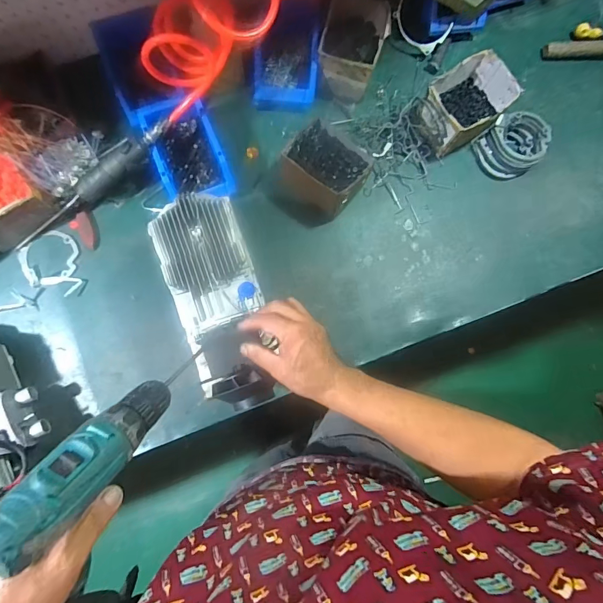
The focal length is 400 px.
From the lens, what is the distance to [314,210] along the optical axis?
771 mm

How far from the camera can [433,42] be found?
80.2 centimetres

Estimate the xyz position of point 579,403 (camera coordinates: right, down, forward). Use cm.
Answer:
(100.0, 36.8, 145.0)

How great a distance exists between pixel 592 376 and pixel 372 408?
1.39 m

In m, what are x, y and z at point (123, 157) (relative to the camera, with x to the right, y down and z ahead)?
(-0.302, -0.244, 0.682)

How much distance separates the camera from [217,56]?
2.061ft

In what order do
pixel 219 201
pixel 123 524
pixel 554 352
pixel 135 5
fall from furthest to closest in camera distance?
pixel 554 352
pixel 123 524
pixel 135 5
pixel 219 201

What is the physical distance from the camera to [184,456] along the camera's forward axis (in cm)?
131.9

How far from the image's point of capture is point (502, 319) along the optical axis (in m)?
1.46

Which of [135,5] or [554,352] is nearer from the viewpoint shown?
[135,5]

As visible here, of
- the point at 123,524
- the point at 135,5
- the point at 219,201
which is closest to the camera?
the point at 219,201

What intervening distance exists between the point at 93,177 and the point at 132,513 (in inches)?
40.20

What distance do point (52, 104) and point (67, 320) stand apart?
15.19 inches

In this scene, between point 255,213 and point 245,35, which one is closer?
point 245,35

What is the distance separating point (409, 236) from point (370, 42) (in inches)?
15.27

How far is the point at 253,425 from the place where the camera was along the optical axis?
1402 millimetres

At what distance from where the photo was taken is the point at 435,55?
816 mm

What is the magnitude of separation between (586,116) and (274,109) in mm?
638

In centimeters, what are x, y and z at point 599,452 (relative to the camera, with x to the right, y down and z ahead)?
(24.8, 12.6, 33.5)

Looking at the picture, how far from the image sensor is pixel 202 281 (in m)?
0.57

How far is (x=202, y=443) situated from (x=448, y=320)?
954mm

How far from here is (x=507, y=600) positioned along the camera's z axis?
202 mm

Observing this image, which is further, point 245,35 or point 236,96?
point 236,96
